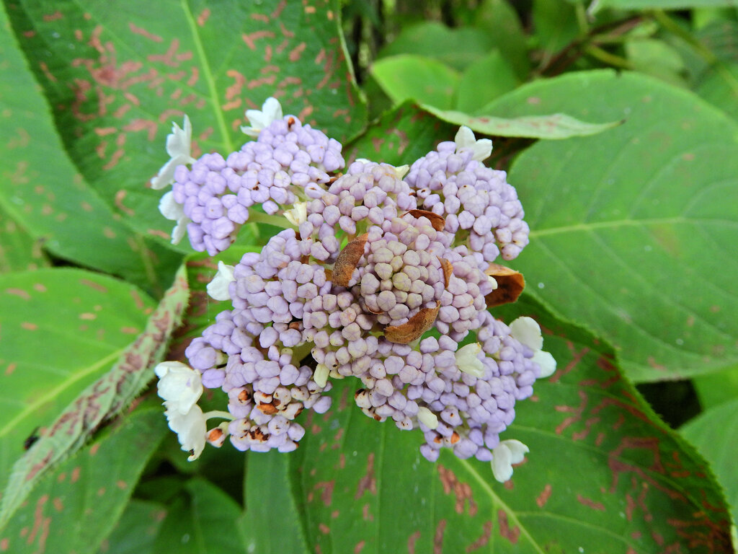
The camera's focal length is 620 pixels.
Estimate the actual length of the white sterile floret located at (175,154).
Roughly 0.023 metres at its longest.
Estimate the actual length of the white petal cluster located at (183,405).
0.026 metres end to end.
Is the hydrangea flower cluster located at (352,293) small enough across to fit a 0.05 metres opening?
no
What's the z-distance of the hydrangea flower cluster located at (352,293) from the camera?
Close to 0.157 metres.
